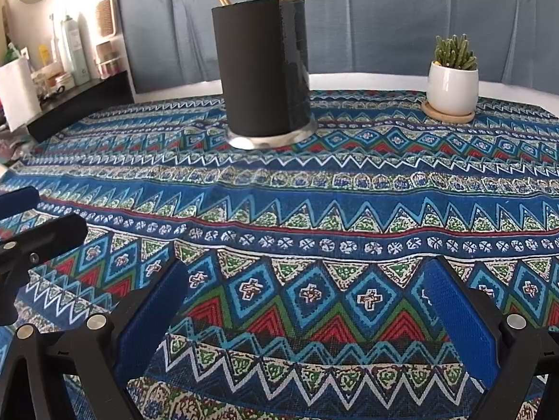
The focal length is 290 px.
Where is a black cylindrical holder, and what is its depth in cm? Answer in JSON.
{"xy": [263, 69], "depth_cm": 28.9}
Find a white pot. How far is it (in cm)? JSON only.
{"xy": [452, 83], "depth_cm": 34.3}
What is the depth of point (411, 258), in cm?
17.8
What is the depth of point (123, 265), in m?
0.185
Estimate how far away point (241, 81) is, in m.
0.300
